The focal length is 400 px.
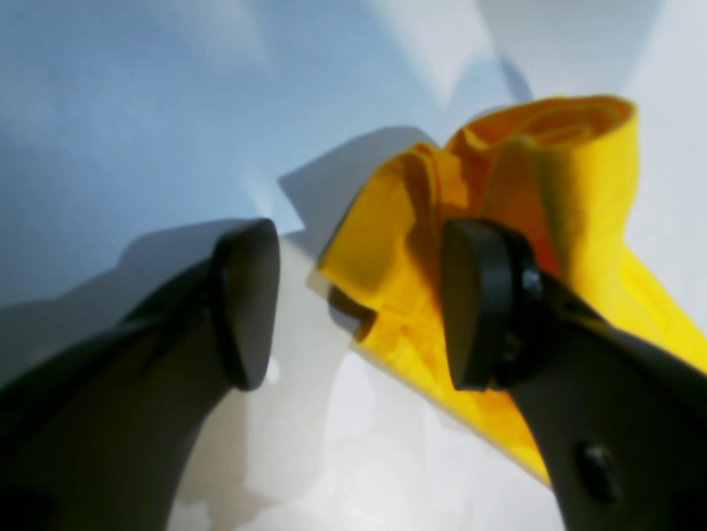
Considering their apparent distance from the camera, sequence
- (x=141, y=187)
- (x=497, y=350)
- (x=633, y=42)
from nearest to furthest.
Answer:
(x=497, y=350) < (x=141, y=187) < (x=633, y=42)

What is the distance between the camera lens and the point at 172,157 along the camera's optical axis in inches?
4.79

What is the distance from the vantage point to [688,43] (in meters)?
0.228

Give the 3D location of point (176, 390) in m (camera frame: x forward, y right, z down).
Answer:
(0.078, -0.034, 0.024)

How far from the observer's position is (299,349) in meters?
0.138

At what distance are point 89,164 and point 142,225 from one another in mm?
21

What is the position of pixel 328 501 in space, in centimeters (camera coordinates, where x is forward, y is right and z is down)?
(14.2, -0.9, 8.4)

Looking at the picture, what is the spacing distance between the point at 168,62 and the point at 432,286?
0.357 ft

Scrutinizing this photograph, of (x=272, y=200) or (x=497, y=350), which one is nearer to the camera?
(x=497, y=350)

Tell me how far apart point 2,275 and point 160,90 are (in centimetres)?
6.6

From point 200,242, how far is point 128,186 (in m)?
0.025

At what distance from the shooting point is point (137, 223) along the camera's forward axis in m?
0.118

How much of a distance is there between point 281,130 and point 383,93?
42mm

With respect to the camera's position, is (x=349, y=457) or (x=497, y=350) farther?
(x=349, y=457)

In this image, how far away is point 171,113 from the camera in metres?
0.121

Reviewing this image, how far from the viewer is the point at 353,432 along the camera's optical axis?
14.5 cm

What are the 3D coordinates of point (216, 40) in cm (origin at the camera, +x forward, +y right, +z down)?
(12.5, -4.2, -6.9)

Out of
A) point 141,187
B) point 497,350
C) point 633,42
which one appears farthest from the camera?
point 633,42

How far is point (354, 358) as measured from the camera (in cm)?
14.5

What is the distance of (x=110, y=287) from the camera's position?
11.6 cm

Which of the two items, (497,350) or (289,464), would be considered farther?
(289,464)

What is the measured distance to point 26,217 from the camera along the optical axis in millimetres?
109

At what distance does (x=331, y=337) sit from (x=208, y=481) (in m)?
0.059
